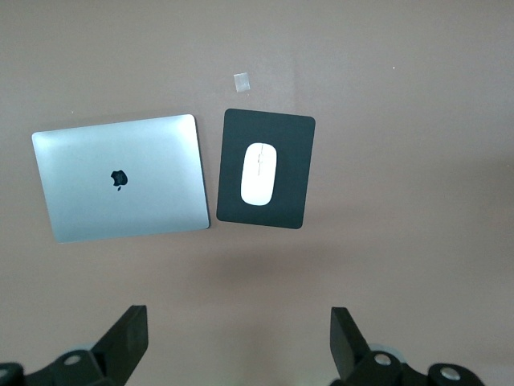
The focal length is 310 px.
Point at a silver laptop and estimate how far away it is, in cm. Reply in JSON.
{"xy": [125, 178], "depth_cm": 56.8}
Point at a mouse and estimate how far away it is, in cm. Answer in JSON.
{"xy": [259, 165], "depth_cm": 55.7}
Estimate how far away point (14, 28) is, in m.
0.54
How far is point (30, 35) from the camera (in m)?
0.54
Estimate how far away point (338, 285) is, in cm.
60.2
